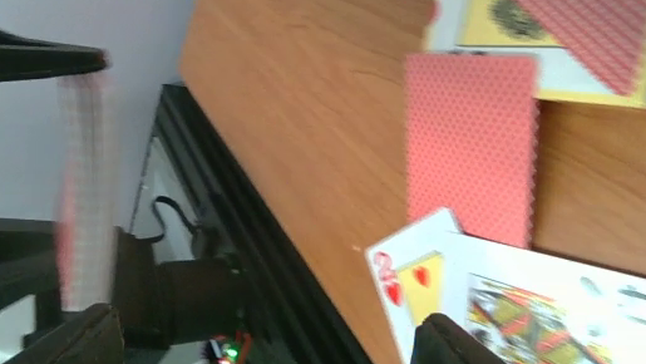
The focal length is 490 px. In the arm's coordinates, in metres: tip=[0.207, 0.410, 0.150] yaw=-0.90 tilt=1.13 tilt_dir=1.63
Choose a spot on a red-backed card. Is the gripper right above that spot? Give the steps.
Red-backed card: pixel (473, 107)
Where the gripper would land: (630, 288)
Gap right in the image ≈ -0.043 m
Gap up in the image ≈ 0.068 m
Image right, in the arm's axes = (cos(yaw), sin(yaw)) = (cos(-0.90), sin(-0.90)) = (0.622, -0.783)
Image up, in the arm's axes = (-sin(yaw), cos(yaw)) = (0.783, 0.622)
Move = gap right * image right + gap up * image up = -0.043 * (0.622, -0.783) + 0.068 * (0.783, 0.622) = (0.026, 0.076) m
Target = tip + move = (0.207, 0.410) + (0.026, 0.076) = (0.233, 0.486) m
Distance to move = sqrt(0.026^2 + 0.076^2) = 0.080 m
Lined up (within 0.02 m)? 0.080 >= 0.02, so no
